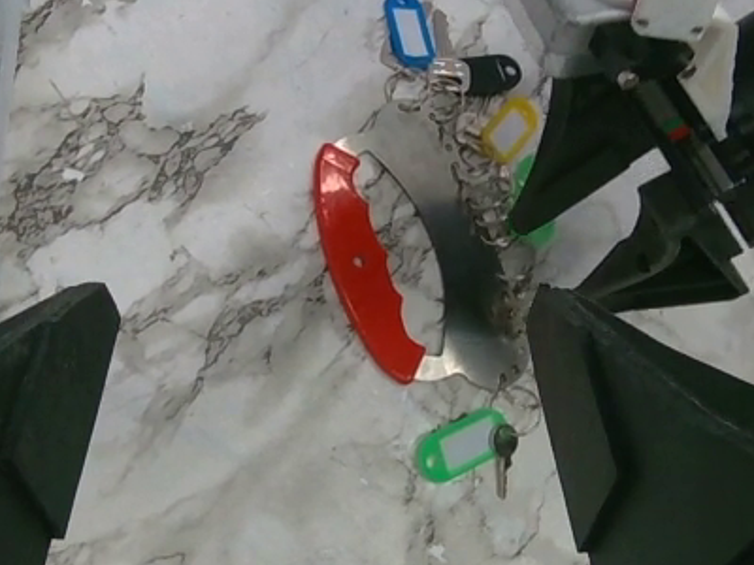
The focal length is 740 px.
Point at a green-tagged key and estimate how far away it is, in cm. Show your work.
Position in the image: (457, 447)
Endpoints: (450, 422), (473, 467)
Size in pixels = √((473 - 450)² + (467 - 422)²) = 51 px
Physical size ≈ 2.3 cm
Distance from the camera = focal length × physical size / size in pixels = 740 × 2.3 / 51 = 33.4 cm
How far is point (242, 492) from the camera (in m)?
0.29
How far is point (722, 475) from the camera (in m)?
0.08
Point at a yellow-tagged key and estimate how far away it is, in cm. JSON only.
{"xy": [511, 127], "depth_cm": 40.7}
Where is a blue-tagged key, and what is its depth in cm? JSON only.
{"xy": [411, 42], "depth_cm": 40.0}
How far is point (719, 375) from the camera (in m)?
0.10
